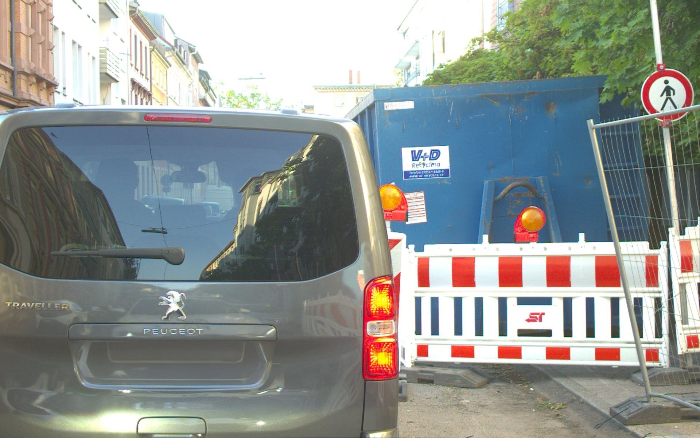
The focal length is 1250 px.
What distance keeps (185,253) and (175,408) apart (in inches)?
22.9

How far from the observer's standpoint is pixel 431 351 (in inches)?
406

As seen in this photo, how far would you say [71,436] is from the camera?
4.65 meters

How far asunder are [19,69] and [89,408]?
95.9ft

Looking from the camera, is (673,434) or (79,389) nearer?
(79,389)

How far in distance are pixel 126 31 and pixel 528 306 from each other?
45.3 meters

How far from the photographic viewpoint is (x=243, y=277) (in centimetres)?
475

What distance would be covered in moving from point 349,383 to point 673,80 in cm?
585

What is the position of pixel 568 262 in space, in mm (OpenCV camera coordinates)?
(1777, 388, 10067)

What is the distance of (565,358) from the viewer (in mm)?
10067

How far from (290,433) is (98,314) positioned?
85 centimetres

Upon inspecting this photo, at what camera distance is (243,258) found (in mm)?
4742

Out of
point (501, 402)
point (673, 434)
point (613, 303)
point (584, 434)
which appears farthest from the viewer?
point (613, 303)

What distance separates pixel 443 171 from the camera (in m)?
11.7

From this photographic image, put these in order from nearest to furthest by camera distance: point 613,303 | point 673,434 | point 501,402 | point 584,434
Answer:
point 673,434 < point 584,434 < point 501,402 < point 613,303

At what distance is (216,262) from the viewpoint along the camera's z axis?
474 cm

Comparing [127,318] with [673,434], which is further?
[673,434]

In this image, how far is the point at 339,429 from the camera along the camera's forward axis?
4826mm

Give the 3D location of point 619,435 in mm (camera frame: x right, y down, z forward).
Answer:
(1778, 1435, 8156)

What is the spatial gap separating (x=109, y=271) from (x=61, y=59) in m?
33.6

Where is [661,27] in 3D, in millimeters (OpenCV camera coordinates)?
(3150, -1859, 12527)

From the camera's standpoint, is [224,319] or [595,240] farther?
[595,240]

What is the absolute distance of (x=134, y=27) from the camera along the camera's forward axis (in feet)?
190
